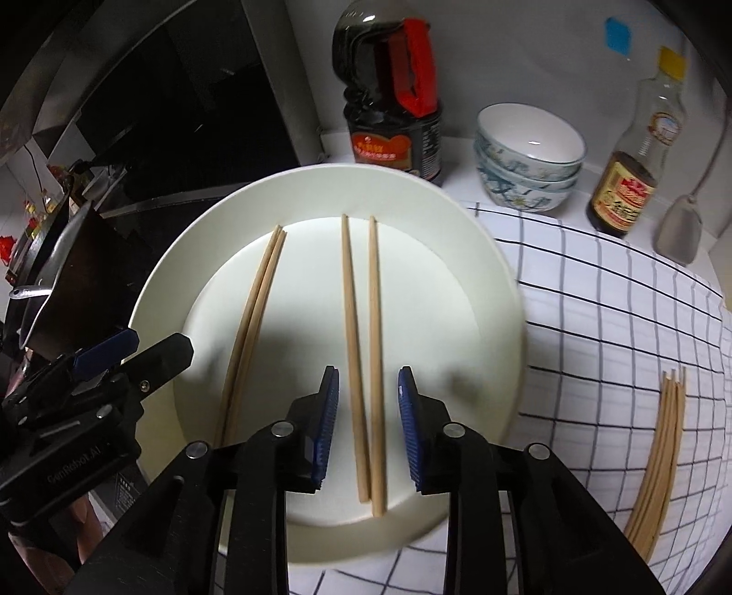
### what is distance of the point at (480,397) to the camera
about 17.1 centimetres

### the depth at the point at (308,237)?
about 25.6 centimetres

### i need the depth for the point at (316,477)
about 6.7 centimetres

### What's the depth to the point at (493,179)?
about 23.6 centimetres

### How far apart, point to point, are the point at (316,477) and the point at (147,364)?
about 9.2 centimetres

